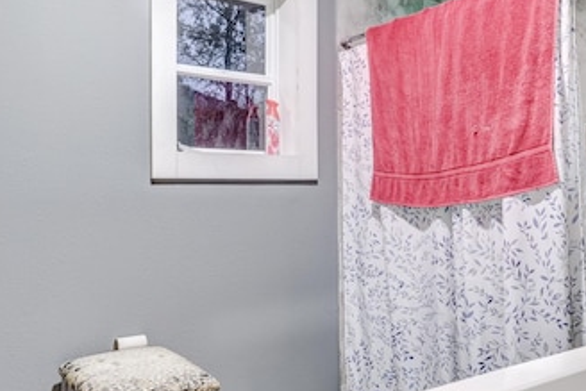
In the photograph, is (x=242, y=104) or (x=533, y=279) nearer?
(x=533, y=279)

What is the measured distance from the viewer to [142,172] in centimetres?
167

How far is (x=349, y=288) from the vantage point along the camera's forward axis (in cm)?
224

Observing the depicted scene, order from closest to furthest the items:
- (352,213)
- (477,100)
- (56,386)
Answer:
(56,386)
(477,100)
(352,213)

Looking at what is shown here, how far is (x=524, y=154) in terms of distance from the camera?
1.66 meters

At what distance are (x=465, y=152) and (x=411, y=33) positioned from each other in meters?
0.48

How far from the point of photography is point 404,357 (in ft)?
6.77

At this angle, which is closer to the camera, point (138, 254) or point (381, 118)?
point (138, 254)

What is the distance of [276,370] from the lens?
2051 millimetres

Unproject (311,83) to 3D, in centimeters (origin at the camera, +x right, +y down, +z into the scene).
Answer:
(6, -46, 213)

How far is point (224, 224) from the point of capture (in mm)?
1886

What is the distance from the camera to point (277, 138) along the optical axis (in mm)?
2112

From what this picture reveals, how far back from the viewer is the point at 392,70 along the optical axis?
202cm

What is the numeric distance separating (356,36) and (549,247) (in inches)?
44.0

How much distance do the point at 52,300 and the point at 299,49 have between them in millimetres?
1348

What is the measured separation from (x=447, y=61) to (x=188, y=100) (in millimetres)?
922

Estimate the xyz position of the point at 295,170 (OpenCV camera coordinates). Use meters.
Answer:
(0.00, -0.10, 2.08)

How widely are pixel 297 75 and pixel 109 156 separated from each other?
88cm

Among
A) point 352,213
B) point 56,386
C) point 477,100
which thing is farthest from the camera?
point 352,213

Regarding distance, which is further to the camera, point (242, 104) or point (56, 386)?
point (242, 104)

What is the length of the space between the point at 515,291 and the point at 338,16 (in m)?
1.28

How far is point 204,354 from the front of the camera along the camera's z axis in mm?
1844

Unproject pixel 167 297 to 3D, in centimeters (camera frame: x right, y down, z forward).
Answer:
(-44, 35, 174)
